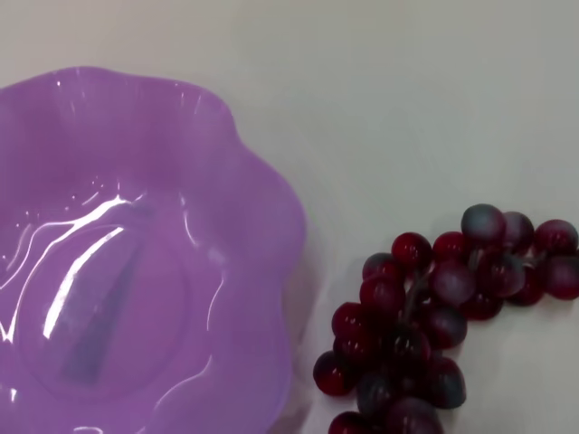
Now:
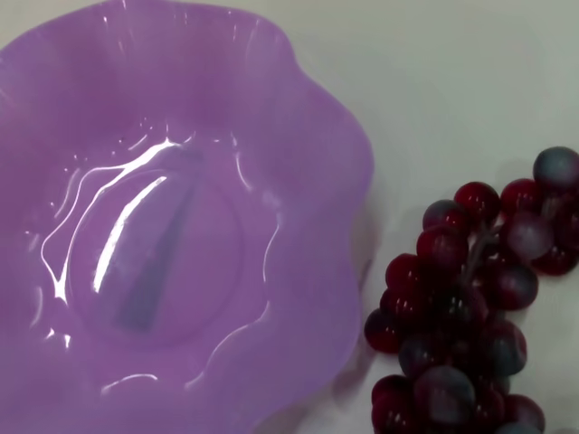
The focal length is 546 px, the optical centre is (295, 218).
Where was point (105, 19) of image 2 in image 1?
[58, 84]
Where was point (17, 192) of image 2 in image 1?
out of view
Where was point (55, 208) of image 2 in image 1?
[7, 261]
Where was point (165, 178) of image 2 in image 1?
[115, 233]
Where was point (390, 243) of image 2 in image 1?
[329, 294]
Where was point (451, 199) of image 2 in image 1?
[388, 251]
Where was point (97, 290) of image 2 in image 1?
[44, 343]
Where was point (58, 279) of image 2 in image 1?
[6, 332]
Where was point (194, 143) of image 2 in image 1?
[144, 200]
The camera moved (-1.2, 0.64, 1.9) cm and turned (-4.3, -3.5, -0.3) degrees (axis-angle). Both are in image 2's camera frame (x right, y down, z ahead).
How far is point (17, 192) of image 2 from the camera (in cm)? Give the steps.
Same point in image 1: out of view, so can't triangulate
Depth by eye ≈ 28.6 cm
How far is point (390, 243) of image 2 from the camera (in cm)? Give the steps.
Same point in image 1: (329, 294)
Lens distortion: small
With the camera's turn undone = (329, 294) rotated by (4.3, 3.5, 0.3) degrees = (362, 253)
Parallax in x = 362 - 390 = -28 px
Pixels from centre = 362 - 295 = 67 px
Depth = (focal length · move right - pixels from centre · move ahead) / parallax = (546 · (-1.2) - 67 · 1.9) / (-28) = (-655.2 - 127.3) / (-28) = -782.5 / (-28) = 27.9 cm
